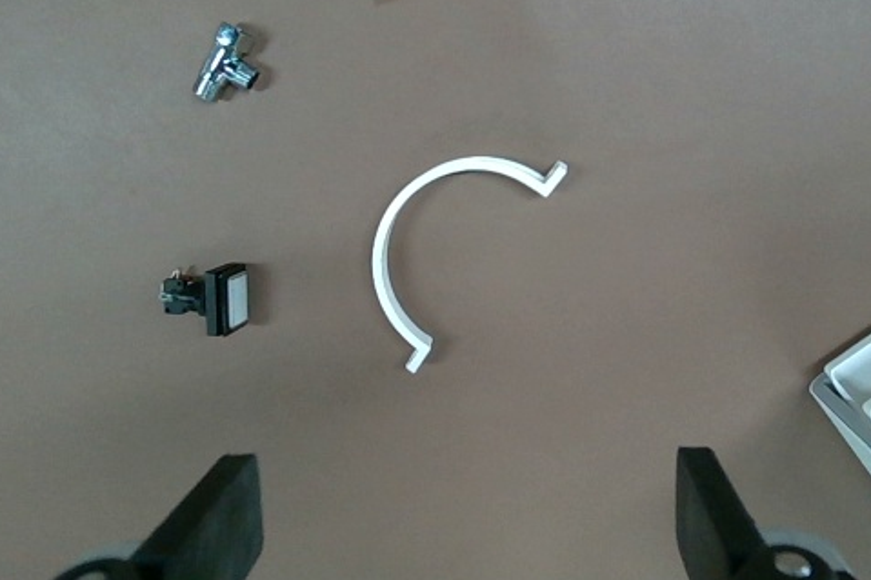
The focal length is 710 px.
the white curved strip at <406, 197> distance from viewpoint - 532 mm
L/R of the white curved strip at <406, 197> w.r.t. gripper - left
